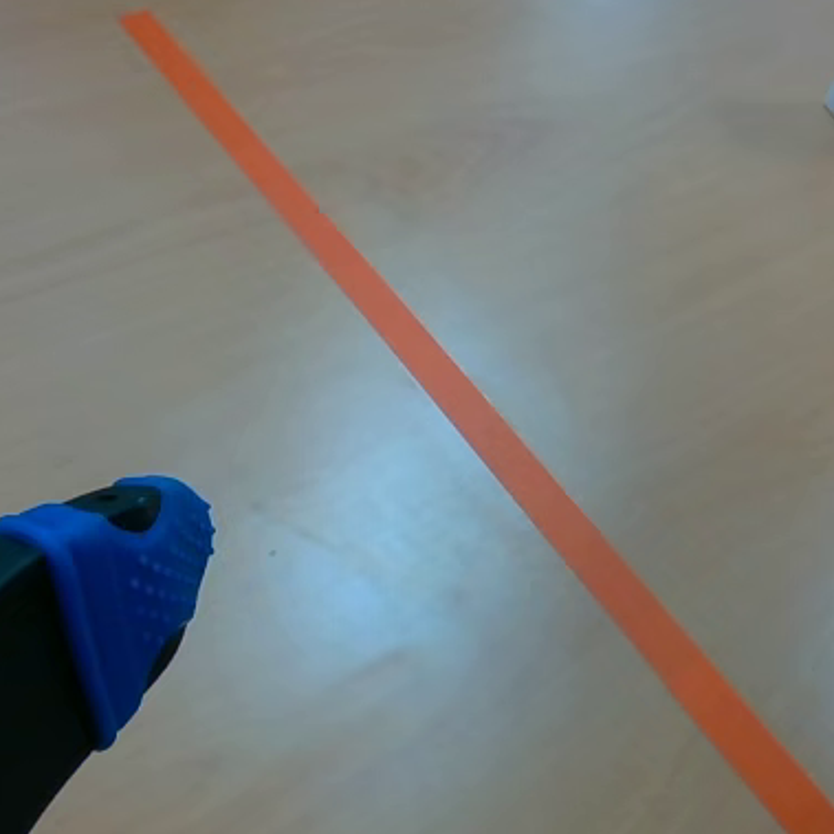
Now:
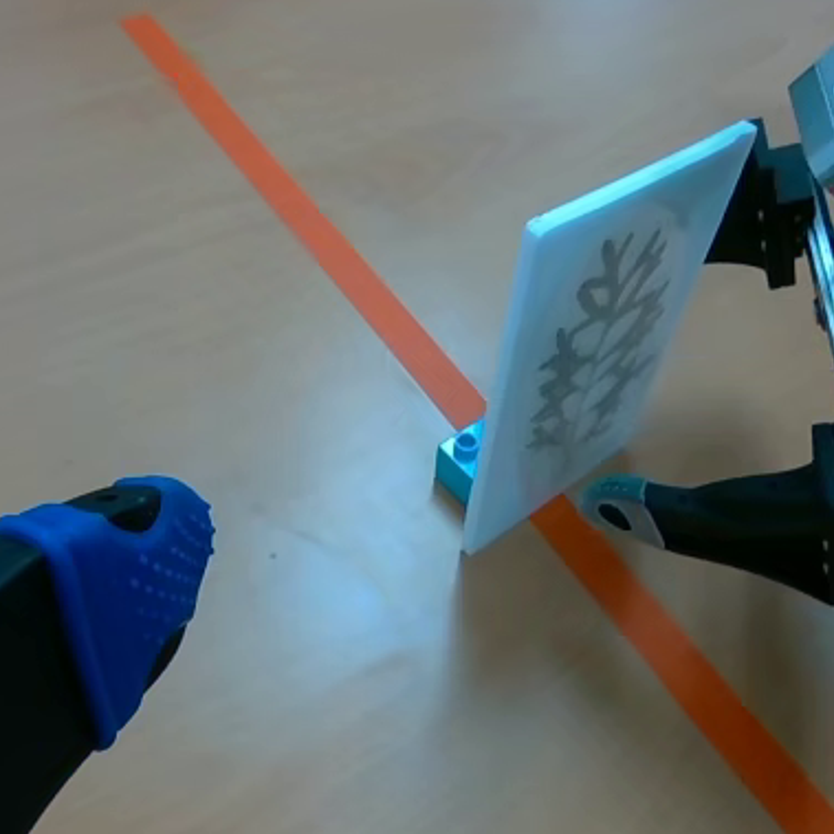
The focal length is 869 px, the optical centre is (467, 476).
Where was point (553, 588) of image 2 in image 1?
[553, 586]
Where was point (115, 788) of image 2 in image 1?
[115, 786]
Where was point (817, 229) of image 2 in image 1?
moved
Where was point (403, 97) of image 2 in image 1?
[402, 95]
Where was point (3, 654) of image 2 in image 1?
on the gripper
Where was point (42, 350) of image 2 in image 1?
[41, 347]
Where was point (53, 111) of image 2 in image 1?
[52, 107]
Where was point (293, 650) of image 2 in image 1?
[293, 647]
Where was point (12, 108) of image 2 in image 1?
[10, 105]
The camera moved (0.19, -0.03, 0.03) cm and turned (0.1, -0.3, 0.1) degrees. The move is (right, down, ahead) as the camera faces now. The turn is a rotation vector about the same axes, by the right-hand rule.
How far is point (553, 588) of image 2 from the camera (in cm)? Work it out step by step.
In image 1: (553, 586)
Lens distortion: small
Corrected for the turn = (553, 586) rotated by (-0.1, 0.3, -0.1) degrees = (558, 587)
Shift in x = 558 − 553 = 5 px, too small to triangulate
Estimated depth ≈ 31.6 cm
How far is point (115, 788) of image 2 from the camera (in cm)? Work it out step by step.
In image 1: (115, 786)
Lens distortion: small
Corrected for the turn = (115, 786) rotated by (-0.1, 0.3, -0.1) degrees = (121, 788)
Shift in x = 121 − 115 = 6 px, too small to triangulate
Estimated depth ≈ 26.4 cm
